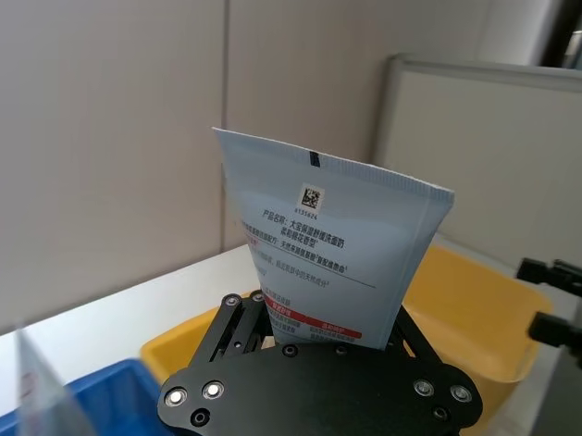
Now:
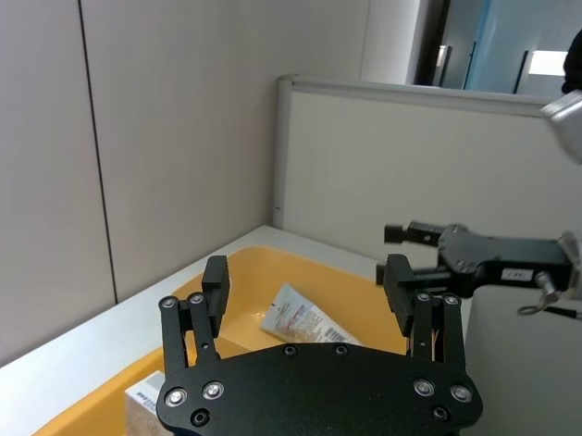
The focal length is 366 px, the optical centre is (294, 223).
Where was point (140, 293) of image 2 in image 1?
[243, 246]
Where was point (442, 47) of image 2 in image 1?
[578, 32]
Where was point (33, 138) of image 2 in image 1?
[180, 97]
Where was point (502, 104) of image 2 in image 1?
out of view
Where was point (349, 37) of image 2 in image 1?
[468, 17]
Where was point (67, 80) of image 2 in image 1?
[209, 48]
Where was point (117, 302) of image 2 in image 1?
[221, 250]
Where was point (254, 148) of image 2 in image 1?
[358, 126]
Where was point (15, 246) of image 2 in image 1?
[156, 187]
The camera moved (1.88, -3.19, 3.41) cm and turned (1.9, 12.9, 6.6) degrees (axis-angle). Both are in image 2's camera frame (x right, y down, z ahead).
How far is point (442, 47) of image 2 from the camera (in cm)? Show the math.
Same point in image 1: (578, 32)
Lens distortion: small
Without the rotation = (578, 32) rotated by (-1.9, -12.9, -6.6) degrees = (442, 47)
Shift in x = 442 − 442 = 0 px, too small to triangulate
Depth by eye ≈ 253.4 cm
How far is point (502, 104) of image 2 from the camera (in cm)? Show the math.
Same point in image 1: out of view, so can't triangulate
Depth by eye ≈ 62.8 cm
